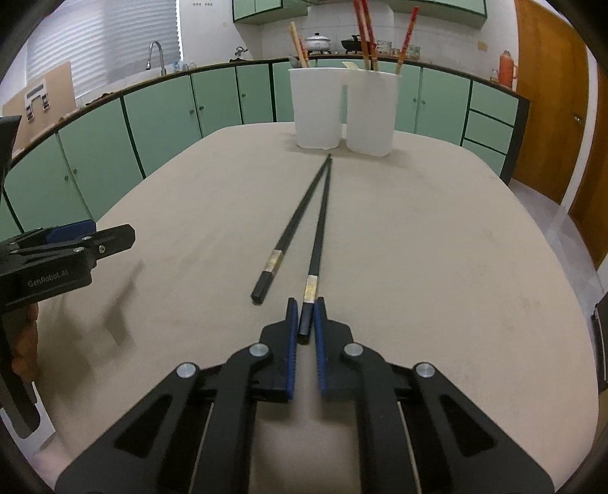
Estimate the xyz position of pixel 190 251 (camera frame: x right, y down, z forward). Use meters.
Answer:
(-0.091, 0.002, 0.171)

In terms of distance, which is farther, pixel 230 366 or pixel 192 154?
pixel 192 154

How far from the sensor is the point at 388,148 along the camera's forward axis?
0.298 metres

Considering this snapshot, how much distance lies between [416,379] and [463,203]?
0.222 m

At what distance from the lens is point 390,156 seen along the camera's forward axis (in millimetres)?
298

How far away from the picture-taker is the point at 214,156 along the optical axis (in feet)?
1.076

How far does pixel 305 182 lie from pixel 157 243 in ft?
0.528

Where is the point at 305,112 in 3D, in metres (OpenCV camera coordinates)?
(0.000, -0.190, 0.286)

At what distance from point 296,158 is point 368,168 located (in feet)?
0.316

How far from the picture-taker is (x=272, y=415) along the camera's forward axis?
0.088 meters

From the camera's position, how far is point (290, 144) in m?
0.340

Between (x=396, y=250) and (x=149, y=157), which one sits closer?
(x=396, y=250)

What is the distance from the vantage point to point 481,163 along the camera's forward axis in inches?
12.16

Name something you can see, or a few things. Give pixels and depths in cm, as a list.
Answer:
- white holder (370, 113): 26.0 cm

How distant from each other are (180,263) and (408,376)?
166 millimetres

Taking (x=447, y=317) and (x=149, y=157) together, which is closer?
(x=447, y=317)

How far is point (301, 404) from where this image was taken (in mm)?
92

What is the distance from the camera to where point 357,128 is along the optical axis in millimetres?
284
